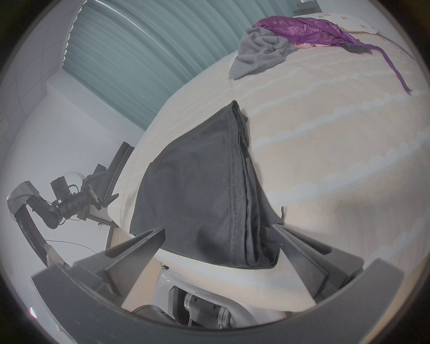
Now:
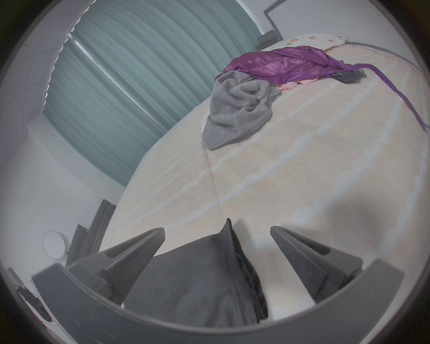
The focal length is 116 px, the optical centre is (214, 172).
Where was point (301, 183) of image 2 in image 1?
[286, 87]
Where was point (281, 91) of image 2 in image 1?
[297, 48]
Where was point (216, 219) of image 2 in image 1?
hidden
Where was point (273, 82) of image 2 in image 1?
[292, 41]
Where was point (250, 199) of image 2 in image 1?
[255, 95]
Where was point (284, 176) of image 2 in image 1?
[278, 85]
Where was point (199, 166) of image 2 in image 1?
[224, 89]
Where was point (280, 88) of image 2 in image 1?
[297, 46]
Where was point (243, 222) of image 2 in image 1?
[248, 105]
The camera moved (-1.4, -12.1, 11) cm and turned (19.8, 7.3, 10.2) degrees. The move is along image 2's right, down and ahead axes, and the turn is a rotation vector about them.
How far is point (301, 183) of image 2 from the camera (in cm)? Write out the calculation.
Same point in image 1: (286, 87)
Lens distortion: too large to triangulate
Depth ≈ 11.1 cm
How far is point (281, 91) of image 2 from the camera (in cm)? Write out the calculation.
Same point in image 1: (297, 48)
Lens distortion: too large to triangulate
Depth ≈ 23.9 cm
